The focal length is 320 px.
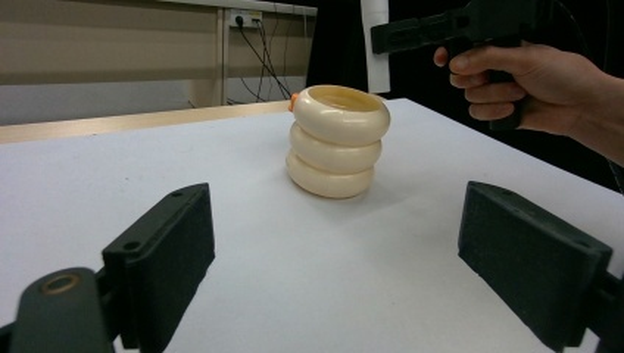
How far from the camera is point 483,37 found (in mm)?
247

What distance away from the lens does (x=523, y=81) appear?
0.852ft

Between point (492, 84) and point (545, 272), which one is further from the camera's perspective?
point (492, 84)

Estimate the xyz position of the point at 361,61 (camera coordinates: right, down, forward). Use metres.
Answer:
(0.213, -0.503, 1.385)

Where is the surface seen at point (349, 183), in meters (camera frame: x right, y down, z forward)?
(0.039, 0.007, 0.336)

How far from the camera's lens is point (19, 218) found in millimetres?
259

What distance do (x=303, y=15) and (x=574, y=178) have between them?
164.6cm

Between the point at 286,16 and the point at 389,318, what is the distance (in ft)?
5.950

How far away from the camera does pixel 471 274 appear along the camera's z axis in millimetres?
286

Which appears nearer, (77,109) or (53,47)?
(53,47)

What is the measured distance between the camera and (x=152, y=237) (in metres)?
0.068

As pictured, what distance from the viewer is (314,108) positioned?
0.306 m

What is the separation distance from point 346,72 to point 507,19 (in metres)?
1.273

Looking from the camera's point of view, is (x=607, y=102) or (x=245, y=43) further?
(x=245, y=43)

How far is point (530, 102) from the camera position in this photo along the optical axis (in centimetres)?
27.7

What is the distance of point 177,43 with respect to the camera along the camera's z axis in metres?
1.527

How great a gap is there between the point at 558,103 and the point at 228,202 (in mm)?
305

